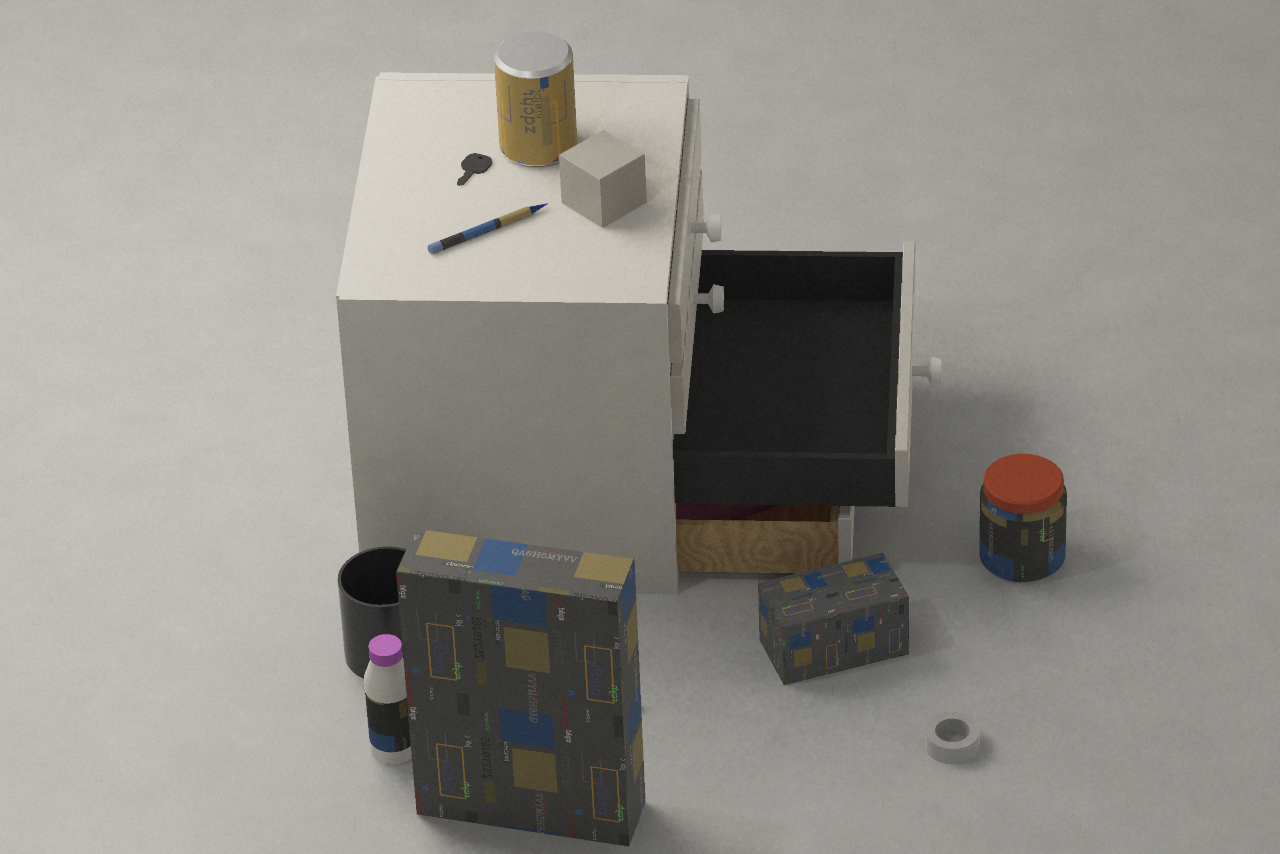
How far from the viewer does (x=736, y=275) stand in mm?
5006

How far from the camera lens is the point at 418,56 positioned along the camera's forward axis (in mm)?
5547

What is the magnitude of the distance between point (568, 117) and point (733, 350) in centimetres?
33.4

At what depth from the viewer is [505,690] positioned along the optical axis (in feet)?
14.70

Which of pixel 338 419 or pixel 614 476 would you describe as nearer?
pixel 614 476

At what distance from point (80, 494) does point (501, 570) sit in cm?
70.8

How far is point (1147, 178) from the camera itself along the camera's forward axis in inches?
209.69

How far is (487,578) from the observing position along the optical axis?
441.1cm

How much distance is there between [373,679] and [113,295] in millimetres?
784

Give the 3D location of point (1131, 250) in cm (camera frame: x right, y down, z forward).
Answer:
(50.8, -18.2, 523.0)

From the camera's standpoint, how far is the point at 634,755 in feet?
14.87

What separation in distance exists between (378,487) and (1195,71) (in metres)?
1.19

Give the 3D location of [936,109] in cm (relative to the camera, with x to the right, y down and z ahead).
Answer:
(31.8, -34.1, 543.6)

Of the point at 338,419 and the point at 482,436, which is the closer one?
the point at 482,436

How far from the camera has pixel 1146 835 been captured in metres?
4.55

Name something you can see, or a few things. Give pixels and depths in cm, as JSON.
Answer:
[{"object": "jar", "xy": [1023, 518], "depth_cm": 477.3}, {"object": "box", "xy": [833, 618], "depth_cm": 469.3}]

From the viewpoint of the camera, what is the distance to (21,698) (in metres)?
4.75
